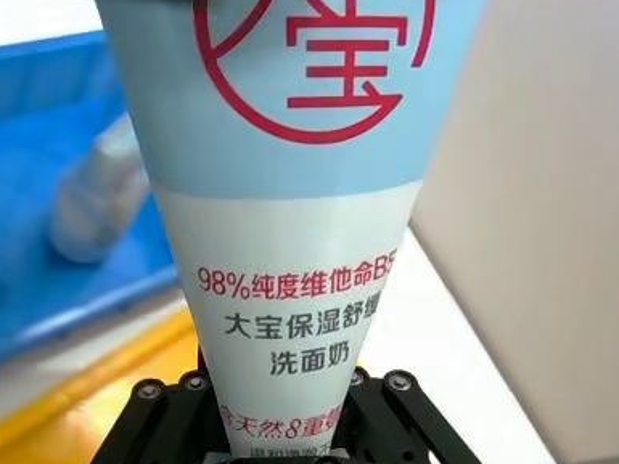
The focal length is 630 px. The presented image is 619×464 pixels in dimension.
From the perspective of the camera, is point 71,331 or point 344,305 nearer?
point 344,305

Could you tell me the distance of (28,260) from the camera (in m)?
0.40

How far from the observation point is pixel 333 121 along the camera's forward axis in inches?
3.46

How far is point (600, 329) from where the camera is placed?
21.43 inches

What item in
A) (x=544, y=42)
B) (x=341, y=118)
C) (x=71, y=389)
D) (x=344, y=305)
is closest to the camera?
(x=341, y=118)

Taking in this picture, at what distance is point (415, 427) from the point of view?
0.480ft

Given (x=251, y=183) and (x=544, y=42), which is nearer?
(x=251, y=183)

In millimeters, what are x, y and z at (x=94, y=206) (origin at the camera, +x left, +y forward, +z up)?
(121, 346, 15)

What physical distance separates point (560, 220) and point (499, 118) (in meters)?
0.10

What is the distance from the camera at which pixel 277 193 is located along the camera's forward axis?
0.09 meters

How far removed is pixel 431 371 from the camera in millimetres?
541

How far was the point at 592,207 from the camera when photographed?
523mm

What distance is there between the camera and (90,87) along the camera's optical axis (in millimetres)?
464

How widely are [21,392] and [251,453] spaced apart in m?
0.28

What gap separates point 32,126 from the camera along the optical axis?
0.45 metres

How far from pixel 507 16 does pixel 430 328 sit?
10.43 inches

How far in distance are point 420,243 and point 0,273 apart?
0.42 meters

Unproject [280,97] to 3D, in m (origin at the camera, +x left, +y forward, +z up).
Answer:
(0.004, 0.084, 0.018)

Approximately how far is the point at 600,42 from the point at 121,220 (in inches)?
14.47

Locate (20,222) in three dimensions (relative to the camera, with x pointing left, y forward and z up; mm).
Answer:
(195, 410, 7)

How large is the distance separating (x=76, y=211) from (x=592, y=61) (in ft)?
1.27

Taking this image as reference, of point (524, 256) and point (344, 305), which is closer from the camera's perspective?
point (344, 305)

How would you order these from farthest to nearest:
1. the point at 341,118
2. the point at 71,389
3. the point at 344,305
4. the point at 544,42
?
the point at 544,42
the point at 71,389
the point at 344,305
the point at 341,118
